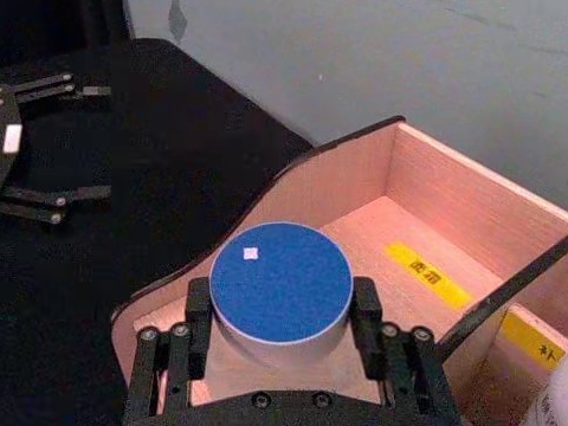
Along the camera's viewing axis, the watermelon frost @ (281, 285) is 148 mm out.
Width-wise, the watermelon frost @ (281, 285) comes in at 44 mm.
